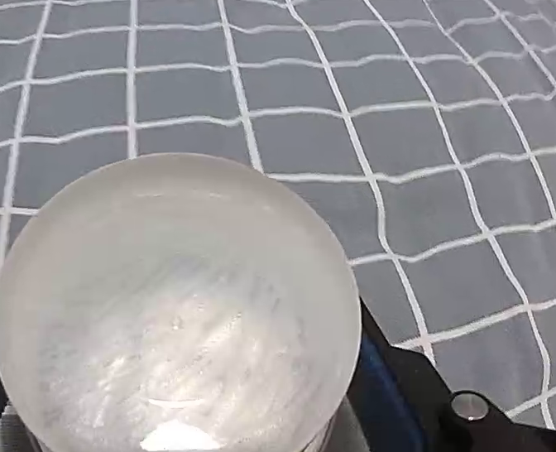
more distant of the yellow cup at pixel (174, 339) / pixel (355, 209) = pixel (355, 209)
pixel (420, 40)-pixel (337, 224) closer to camera = pixel (337, 224)
depth reading for pixel (285, 213) (mm) = 97
